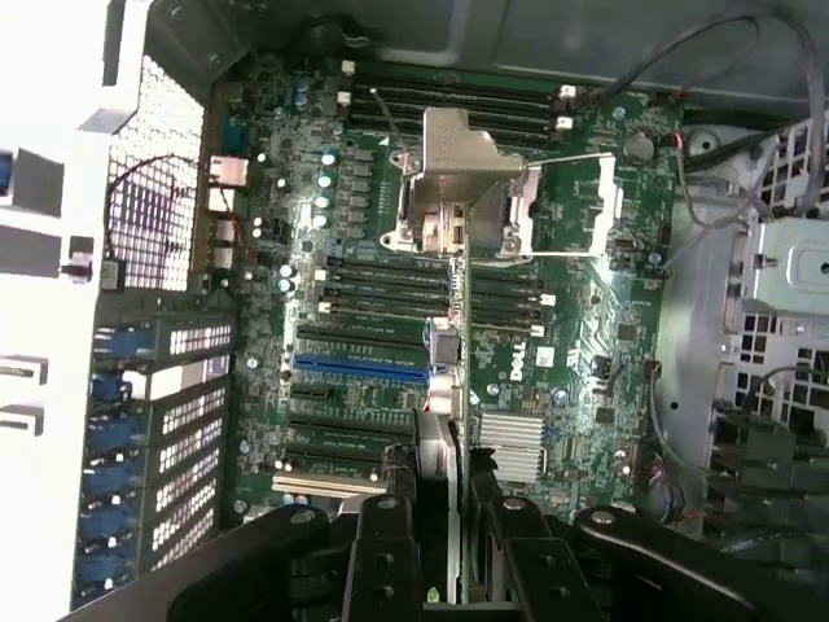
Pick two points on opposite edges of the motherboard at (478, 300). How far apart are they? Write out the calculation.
Real size ≈ 29.2 cm
Edges: (220, 283), (658, 313)
Size in the image = √((658 - 220)² + (313 - 283)²) = 439 px
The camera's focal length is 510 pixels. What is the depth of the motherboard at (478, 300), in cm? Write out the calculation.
Distance from the camera = focal length × real size / size in the image = 510 × 29.2 / 439 = 33.9 cm
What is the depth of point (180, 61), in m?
0.260
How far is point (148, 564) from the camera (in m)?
0.250
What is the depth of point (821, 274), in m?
0.263
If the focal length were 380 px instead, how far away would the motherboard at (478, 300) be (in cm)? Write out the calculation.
Distance from the camera = focal length × real size / size in the image = 380 × 29.2 / 439 = 25.3 cm
